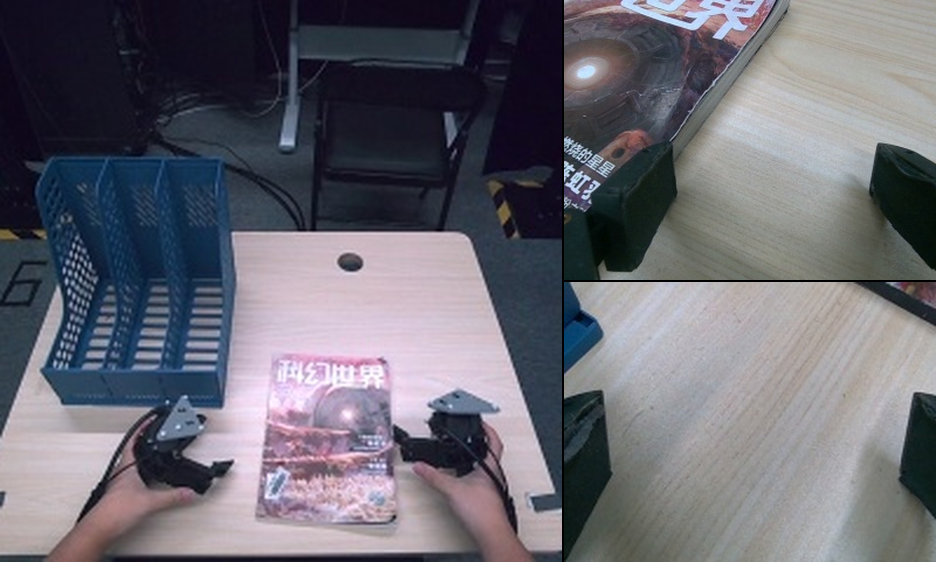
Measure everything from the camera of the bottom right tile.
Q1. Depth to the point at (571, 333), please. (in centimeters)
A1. 11.1 cm

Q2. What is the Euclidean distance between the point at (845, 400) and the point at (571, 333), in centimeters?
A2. 8.5 cm

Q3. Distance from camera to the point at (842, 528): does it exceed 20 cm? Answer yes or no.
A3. no

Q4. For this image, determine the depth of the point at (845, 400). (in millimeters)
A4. 114 mm

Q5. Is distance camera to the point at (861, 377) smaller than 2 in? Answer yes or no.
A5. no

